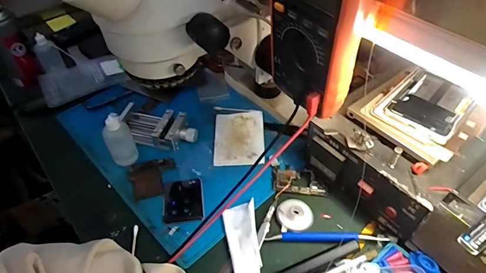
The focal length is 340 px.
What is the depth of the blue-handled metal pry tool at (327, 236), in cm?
40.5
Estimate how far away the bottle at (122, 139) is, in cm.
47.2
